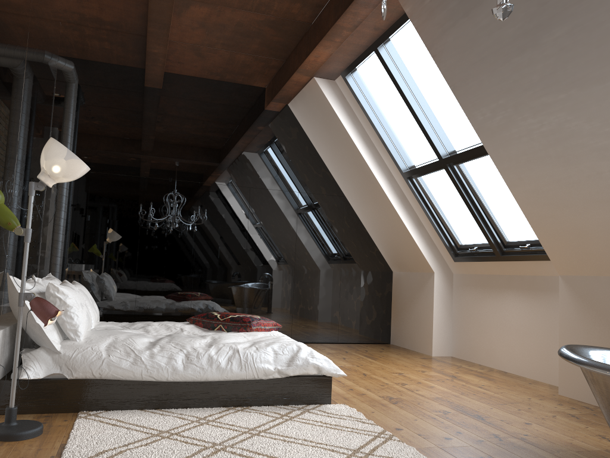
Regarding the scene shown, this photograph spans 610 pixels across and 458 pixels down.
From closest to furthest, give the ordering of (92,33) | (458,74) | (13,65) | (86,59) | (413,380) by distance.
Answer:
(13,65), (458,74), (413,380), (92,33), (86,59)

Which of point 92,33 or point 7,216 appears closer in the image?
point 7,216

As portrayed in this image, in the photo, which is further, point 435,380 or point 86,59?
point 86,59

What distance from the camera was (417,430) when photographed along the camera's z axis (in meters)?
3.17

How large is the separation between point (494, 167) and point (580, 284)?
1.27 meters

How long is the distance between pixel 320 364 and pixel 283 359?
0.26 metres

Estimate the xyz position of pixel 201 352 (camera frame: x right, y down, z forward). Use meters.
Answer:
(-0.69, 0.82, 3.51)

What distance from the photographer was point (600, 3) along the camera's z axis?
292cm

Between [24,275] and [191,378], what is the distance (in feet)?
3.92

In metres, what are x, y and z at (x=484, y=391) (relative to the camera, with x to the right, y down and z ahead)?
(1.50, 1.36, 4.42)

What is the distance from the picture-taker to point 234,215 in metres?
6.82

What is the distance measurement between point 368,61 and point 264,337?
311 cm

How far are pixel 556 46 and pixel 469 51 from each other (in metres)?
0.74

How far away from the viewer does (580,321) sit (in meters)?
4.28

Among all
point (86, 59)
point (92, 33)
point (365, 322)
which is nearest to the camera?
point (92, 33)

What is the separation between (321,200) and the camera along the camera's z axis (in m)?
7.20

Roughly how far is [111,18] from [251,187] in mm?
2570

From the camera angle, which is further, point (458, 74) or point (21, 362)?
point (458, 74)

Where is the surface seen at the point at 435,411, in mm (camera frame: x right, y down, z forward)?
(904, 1264, 3670)

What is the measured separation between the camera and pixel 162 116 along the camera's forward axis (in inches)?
261

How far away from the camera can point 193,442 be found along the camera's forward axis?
273 centimetres

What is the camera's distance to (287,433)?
2969mm

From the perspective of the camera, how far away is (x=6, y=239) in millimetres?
3901
